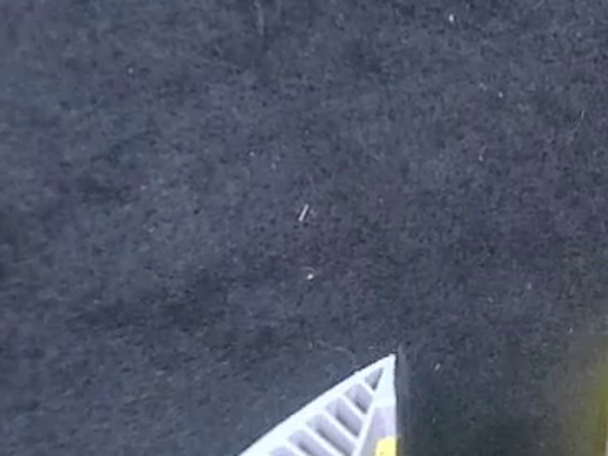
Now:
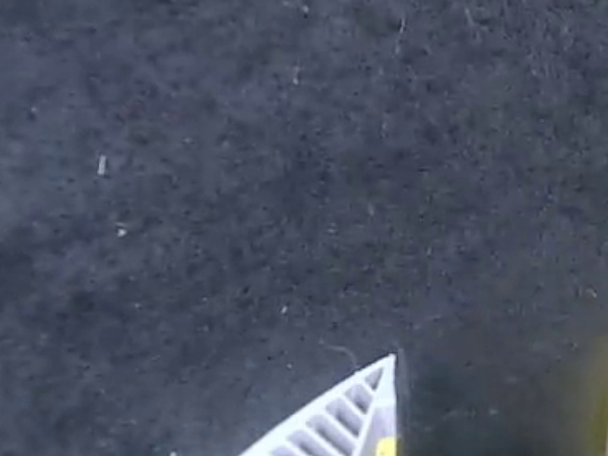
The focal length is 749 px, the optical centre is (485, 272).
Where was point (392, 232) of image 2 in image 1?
[541, 307]
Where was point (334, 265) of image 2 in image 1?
[486, 331]
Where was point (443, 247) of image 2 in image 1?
[583, 327]
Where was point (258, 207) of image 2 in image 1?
[429, 268]
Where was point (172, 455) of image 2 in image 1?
out of view
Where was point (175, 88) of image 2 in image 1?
[375, 150]
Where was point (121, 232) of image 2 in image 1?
[309, 275]
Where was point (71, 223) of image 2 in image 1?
[268, 261]
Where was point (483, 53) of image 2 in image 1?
out of view
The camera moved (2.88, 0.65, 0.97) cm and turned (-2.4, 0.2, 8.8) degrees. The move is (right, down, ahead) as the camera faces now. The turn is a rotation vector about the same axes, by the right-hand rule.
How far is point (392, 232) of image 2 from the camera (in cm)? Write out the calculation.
In image 1: (541, 307)
Lens distortion: small
Corrected for the turn = (541, 307) rotated by (2.4, -0.2, -8.8) degrees = (541, 267)
Parallax in x = 541 - 392 = 149 px
Pixels from centre = 541 - 485 = 56 px
Depth = (focal length · move right - pixels from centre · move ahead) / parallax = (749 · 2.88 - 56 · 0.97) / 149 = (2157.12 - 54.32) / 149 = 2102.8 / 149 = 14.1 cm
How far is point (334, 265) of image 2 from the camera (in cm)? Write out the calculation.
In image 1: (486, 331)
Lens distortion: small
Corrected for the turn = (486, 331) rotated by (2.4, -0.2, -8.8) degrees = (490, 299)
Parallax in x = 490 - 334 = 156 px
Pixels from centre = 490 - 485 = 5 px
Depth = (focal length · move right - pixels from centre · move ahead) / parallax = (749 · 2.88 - 5 · 0.97) / 156 = (2157.12 - 4.85) / 156 = 2152.27 / 156 = 13.8 cm
